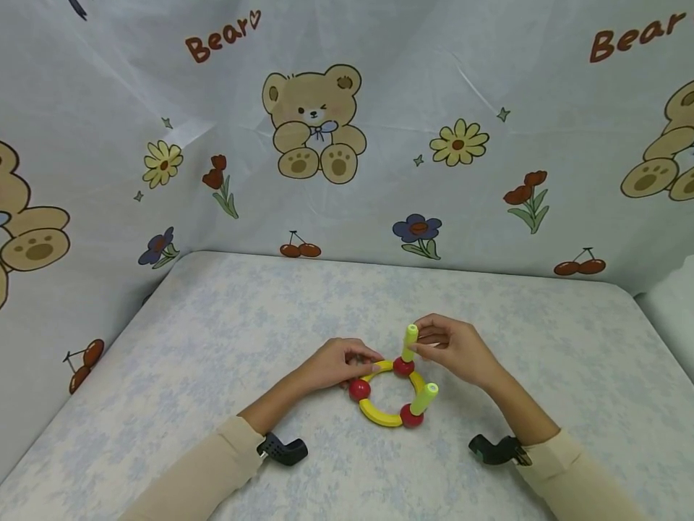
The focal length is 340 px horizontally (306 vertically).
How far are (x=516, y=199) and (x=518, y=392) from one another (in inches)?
15.32

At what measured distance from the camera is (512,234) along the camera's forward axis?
2.274 feet

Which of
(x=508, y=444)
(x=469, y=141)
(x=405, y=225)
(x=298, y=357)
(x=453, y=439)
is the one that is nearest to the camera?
(x=508, y=444)

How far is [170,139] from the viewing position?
0.553m

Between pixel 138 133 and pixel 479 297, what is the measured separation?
0.675 meters

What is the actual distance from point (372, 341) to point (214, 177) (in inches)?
19.23

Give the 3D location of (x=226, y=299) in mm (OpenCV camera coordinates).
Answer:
(-250, 91, 705)

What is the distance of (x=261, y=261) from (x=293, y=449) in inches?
18.00

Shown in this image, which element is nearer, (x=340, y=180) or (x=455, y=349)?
(x=455, y=349)

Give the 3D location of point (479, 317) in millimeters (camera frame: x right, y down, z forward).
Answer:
(260, 123, 662)

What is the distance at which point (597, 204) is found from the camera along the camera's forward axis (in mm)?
626

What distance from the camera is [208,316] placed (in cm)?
67.1

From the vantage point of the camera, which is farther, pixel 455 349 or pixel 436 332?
pixel 436 332

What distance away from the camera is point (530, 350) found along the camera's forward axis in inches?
23.75

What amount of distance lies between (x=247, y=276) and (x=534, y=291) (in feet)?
2.035

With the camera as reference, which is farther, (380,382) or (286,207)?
(286,207)

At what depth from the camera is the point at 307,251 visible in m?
0.785

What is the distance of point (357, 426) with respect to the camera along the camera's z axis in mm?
506

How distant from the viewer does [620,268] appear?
2.386 ft

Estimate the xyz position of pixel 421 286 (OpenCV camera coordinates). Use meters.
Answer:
(0.160, 0.062, 0.730)

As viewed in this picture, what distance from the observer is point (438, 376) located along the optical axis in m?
0.573

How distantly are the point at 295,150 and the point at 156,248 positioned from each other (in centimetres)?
34.6

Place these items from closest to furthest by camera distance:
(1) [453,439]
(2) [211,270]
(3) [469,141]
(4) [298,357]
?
(1) [453,439] < (3) [469,141] < (4) [298,357] < (2) [211,270]
